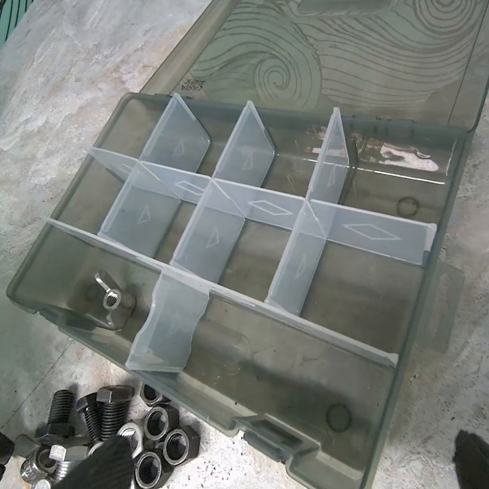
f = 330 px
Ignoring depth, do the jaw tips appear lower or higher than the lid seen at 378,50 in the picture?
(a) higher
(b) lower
b
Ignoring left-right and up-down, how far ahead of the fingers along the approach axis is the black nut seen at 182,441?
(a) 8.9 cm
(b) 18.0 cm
a
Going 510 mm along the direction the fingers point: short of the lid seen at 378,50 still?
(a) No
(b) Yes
a
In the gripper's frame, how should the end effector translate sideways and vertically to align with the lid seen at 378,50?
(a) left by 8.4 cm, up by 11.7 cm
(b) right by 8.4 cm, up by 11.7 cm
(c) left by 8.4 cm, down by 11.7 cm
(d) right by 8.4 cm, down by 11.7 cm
b
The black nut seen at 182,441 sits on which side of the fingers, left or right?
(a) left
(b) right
a
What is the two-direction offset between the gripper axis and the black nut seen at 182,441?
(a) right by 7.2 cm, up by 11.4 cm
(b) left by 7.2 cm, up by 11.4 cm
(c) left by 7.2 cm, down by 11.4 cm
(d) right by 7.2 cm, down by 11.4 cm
c
